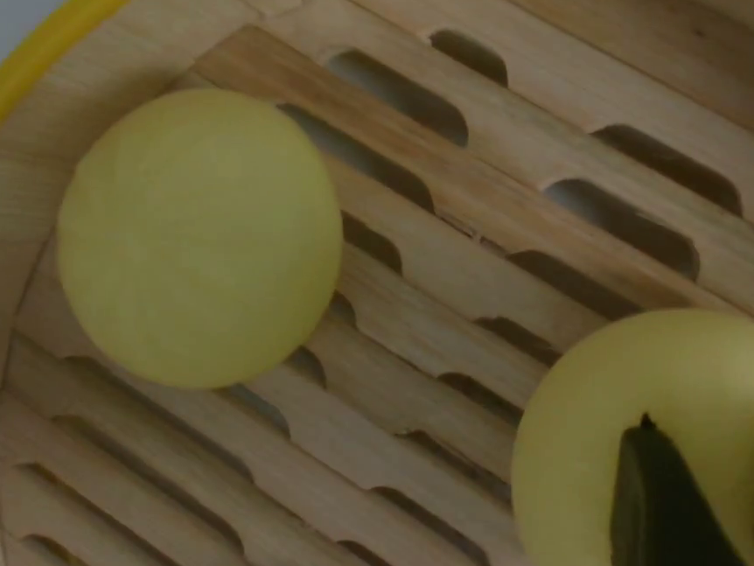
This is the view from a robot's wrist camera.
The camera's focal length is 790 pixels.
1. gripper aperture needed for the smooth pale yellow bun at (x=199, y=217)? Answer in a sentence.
A grasp on the smooth pale yellow bun at (x=199, y=217) requires a jaw opening of about 5.4cm.
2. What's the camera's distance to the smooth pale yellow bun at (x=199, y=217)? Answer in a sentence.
The camera sees the smooth pale yellow bun at (x=199, y=217) at a depth of 13.5cm.
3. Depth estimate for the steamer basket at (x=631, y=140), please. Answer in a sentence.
By my estimate, the steamer basket at (x=631, y=140) is 15.0cm from the camera.
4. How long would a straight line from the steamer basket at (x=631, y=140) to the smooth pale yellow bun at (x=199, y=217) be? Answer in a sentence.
The smooth pale yellow bun at (x=199, y=217) lies at a distance from the steamer basket at (x=631, y=140) of about 8.1cm.
